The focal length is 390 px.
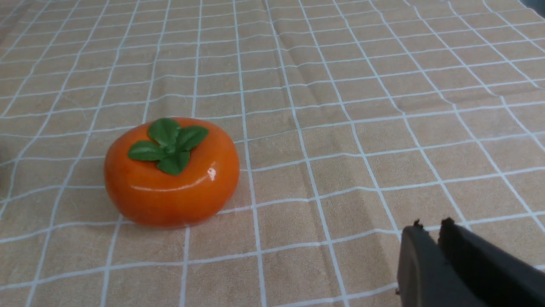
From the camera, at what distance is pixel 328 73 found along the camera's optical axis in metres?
0.412

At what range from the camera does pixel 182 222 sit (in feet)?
0.812

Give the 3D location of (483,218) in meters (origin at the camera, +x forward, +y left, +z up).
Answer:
(0.264, -0.137, -0.039)

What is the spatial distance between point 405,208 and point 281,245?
0.092 metres

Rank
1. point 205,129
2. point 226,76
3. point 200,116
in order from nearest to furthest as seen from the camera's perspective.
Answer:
point 205,129
point 200,116
point 226,76

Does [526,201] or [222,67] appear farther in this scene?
[222,67]

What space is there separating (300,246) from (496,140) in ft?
0.625

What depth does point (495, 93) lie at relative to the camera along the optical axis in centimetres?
36.8

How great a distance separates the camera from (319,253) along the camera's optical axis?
0.820ft

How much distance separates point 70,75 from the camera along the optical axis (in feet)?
1.436

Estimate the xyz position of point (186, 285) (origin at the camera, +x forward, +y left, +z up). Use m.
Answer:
(0.238, 0.058, -0.077)

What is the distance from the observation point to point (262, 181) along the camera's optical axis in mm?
299

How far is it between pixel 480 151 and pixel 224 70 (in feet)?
0.881

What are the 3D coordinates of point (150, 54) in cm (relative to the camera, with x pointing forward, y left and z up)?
(46.3, 15.6, 12.7)

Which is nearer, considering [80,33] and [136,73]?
[136,73]

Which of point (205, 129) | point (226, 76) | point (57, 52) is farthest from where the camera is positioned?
point (57, 52)

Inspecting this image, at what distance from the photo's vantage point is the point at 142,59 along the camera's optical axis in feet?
1.500

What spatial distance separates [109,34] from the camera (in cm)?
51.1

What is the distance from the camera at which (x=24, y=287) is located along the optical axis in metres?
0.244

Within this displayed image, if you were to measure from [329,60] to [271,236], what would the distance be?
0.243 meters

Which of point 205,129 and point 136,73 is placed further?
point 136,73

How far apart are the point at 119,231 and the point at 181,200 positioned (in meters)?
0.066

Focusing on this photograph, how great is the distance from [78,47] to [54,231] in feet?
0.996
